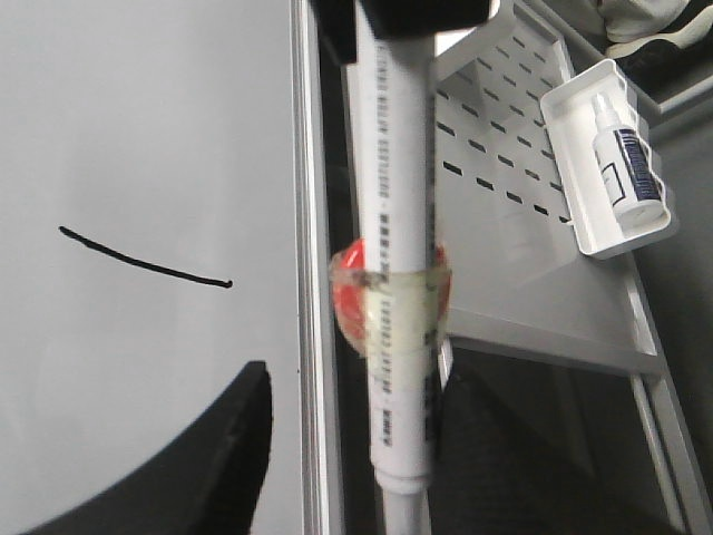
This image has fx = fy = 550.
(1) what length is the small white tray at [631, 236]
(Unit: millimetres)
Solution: 194 mm or so.
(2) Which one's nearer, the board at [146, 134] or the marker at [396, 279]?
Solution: The marker, I think.
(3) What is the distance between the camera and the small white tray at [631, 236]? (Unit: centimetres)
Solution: 51.0 cm or so.
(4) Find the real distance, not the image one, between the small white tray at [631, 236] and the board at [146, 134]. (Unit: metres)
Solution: 0.436 m or so.
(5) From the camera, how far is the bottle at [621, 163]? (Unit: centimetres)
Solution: Estimated at 50.6 cm.
